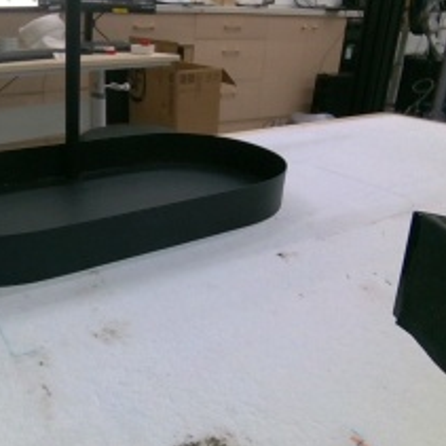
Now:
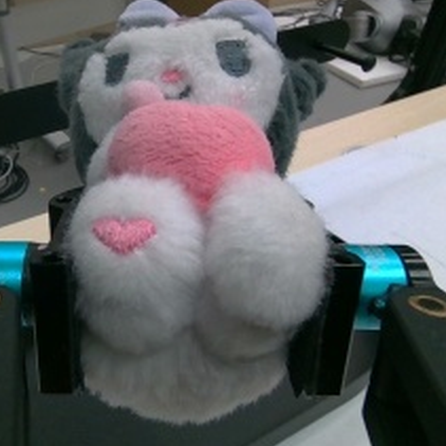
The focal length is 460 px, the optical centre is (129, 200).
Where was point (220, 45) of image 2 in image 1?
moved
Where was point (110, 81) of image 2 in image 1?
out of view
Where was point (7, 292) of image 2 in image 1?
on the gripper
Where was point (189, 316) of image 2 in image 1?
out of view
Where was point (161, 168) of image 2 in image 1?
out of view
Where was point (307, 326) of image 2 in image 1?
on the gripper
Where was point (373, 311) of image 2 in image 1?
on the gripper
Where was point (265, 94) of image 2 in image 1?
out of view
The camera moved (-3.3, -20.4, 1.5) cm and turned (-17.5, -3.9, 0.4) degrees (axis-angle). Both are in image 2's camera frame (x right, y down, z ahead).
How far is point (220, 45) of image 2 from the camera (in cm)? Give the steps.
In image 1: it moved, so can't triangulate
Estimated depth ≈ 8.9 cm
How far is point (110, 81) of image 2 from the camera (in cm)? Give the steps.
In image 1: out of view, so can't triangulate
Estimated depth ≈ 9.1 cm
